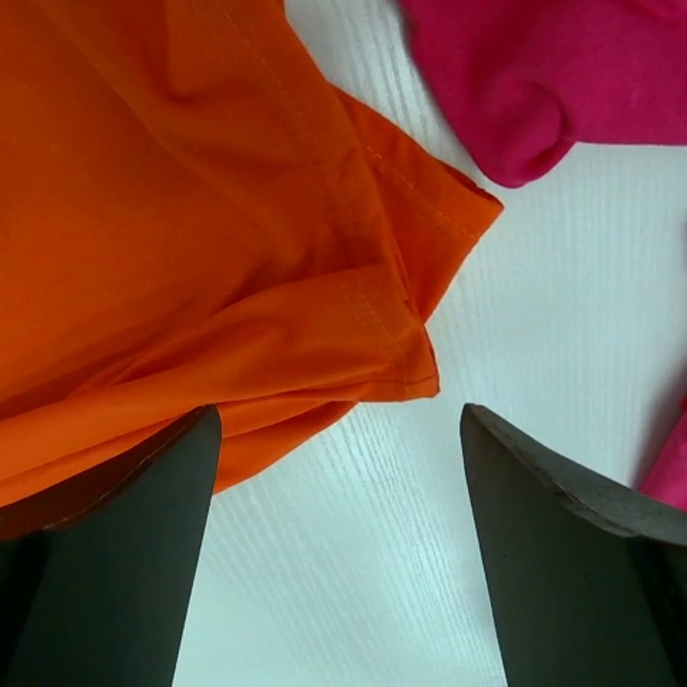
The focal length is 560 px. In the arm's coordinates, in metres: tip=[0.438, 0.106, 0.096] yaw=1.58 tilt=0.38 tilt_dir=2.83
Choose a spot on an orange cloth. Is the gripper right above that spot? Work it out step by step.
Orange cloth: pixel (146, 222)
Going straight down, the gripper lands at: (321, 324)
Offset right in the picture: about -0.057 m
Offset up in the picture: about 0.034 m
Picture right, in the arm's axes = (cos(yaw), sin(yaw)) = (cos(1.58), sin(1.58)) = (-0.009, 1.000)
Picture up, in the arm's axes = (-sin(yaw), cos(yaw)) = (-1.000, -0.009)
Move = offset right * picture right + offset up * picture up = -0.057 * (-0.009, 1.000) + 0.034 * (-1.000, -0.009) = (-0.033, -0.057) m
New position = tip + move = (0.438, 0.106) + (-0.033, -0.057) = (0.405, 0.049) m
Length of the move = sqrt((-0.033)^2 + (-0.057)^2) = 0.066 m
Lined up (within 0.02 m)? 0.066 >= 0.02, so no
